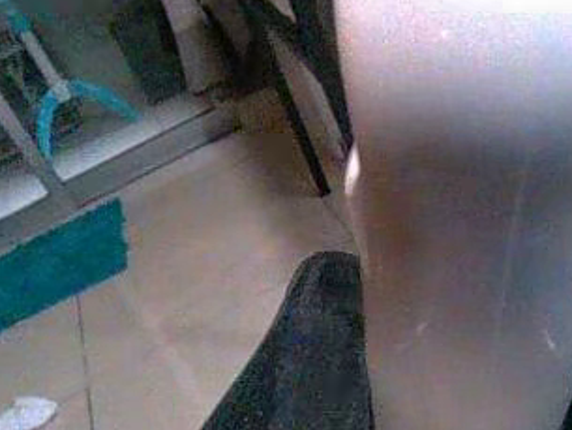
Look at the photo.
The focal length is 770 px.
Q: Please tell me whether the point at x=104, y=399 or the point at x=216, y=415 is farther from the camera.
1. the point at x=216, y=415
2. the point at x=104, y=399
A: 2
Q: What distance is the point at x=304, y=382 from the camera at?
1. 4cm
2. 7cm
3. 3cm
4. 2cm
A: 2
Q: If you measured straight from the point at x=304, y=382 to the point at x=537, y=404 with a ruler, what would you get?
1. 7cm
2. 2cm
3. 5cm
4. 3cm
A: 2
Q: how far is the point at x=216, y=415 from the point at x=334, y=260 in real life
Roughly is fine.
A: 2cm
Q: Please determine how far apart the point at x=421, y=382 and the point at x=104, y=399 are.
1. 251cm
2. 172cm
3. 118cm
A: 3
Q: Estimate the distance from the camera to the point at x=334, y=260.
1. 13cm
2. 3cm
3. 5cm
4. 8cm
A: 4
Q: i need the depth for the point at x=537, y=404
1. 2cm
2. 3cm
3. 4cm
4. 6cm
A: 4
